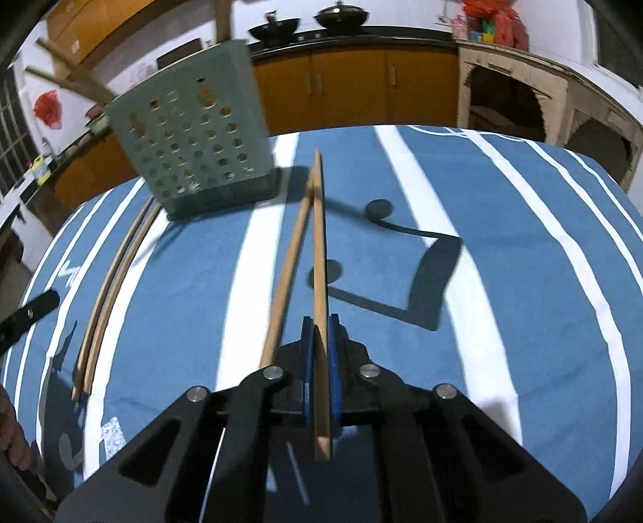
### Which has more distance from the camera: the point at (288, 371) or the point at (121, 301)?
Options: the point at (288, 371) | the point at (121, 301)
the point at (121, 301)

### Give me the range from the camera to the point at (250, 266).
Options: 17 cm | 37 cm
17 cm

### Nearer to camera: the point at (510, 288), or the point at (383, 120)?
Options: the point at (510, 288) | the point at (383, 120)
the point at (510, 288)

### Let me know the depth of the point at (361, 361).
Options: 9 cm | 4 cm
9 cm

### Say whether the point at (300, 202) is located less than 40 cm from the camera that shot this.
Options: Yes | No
Yes

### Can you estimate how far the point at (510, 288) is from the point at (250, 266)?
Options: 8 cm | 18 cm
18 cm

